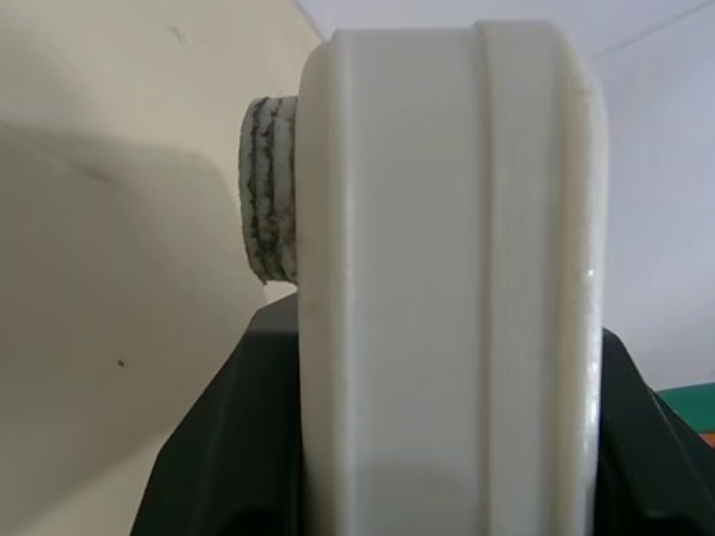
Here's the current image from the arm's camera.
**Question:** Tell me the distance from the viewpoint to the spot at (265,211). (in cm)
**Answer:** Approximately 7.0 centimetres

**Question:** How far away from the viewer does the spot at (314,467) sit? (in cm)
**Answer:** Approximately 6.1 centimetres

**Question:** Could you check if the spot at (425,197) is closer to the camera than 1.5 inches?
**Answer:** No

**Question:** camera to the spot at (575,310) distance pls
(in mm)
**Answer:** Approximately 60 millimetres

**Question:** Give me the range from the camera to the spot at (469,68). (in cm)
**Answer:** Approximately 6.2 centimetres

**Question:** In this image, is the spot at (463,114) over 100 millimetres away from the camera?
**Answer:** No

